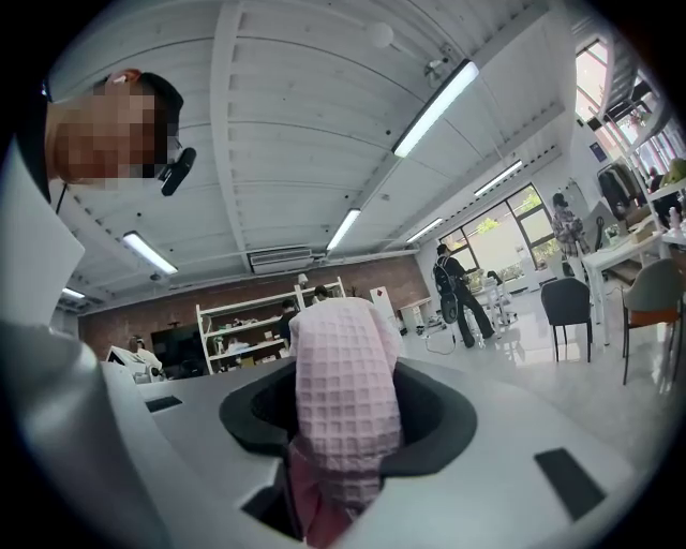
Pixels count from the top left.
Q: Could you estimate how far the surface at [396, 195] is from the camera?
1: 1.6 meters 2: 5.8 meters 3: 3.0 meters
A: 3
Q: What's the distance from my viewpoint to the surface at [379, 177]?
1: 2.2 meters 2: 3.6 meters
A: 1
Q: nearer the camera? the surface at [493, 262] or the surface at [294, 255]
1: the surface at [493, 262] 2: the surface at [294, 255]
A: 2
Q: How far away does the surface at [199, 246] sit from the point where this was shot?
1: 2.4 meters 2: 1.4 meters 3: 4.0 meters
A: 1
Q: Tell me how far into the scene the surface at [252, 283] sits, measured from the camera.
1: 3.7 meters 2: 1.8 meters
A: 1
